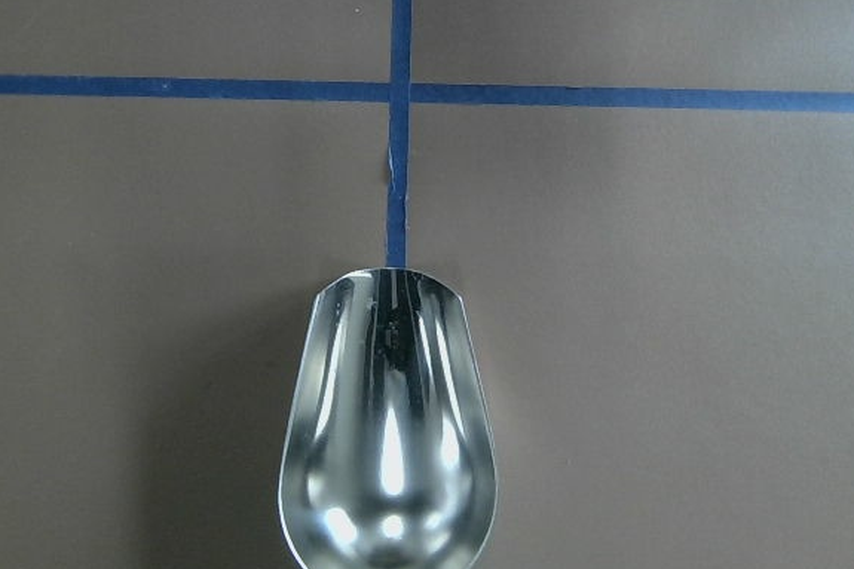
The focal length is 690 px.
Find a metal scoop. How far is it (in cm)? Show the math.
Location: (388, 467)
Endpoints: (288, 427), (489, 427)
Apparent size = 489 - 288 = 201 px
Actual size: about 9.2 cm
Depth = focal length * actual size / apparent size = 690 * 9.2 / 201 = 31.6 cm
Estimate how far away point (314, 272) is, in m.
0.345
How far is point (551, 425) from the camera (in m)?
0.346
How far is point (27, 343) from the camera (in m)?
0.342
